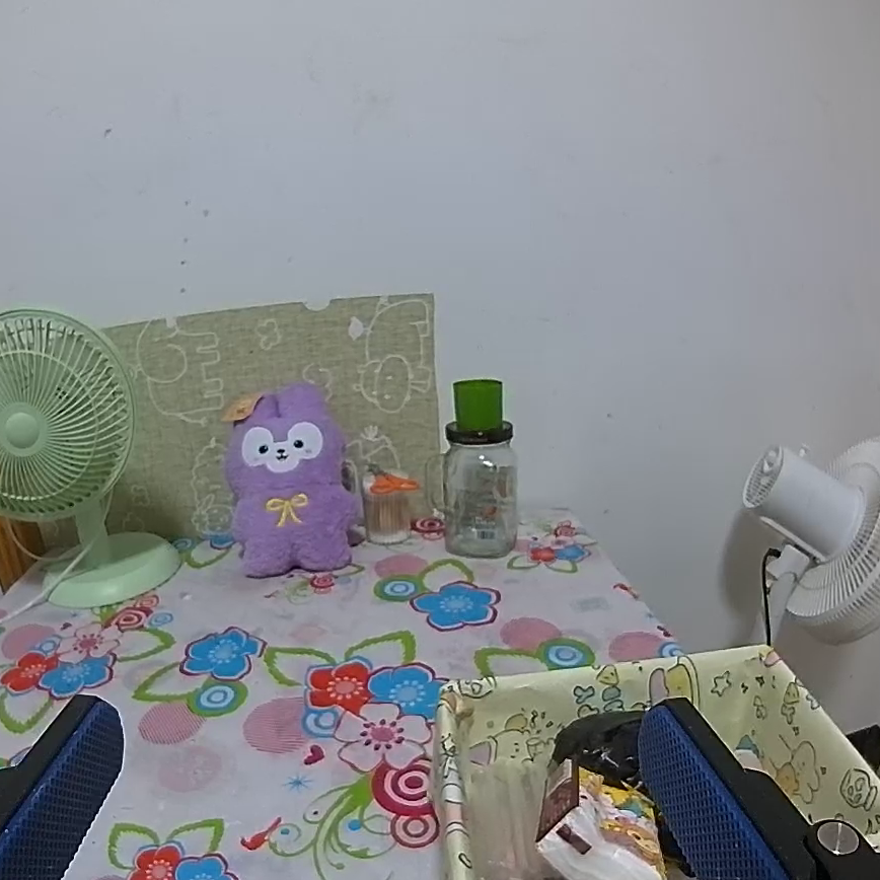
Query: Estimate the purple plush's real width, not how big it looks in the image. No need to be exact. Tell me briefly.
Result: The breadth of the purple plush is about 12 centimetres.
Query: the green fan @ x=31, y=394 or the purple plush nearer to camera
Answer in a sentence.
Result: Of the green fan @ x=31, y=394 and the purple plush, the shallower in depth is the green fan.
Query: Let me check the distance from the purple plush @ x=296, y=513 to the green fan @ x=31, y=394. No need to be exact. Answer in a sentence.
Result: distance from the purple plush @ x=296, y=513 to the green fan @ x=31, y=394 is roughly 30 centimetres
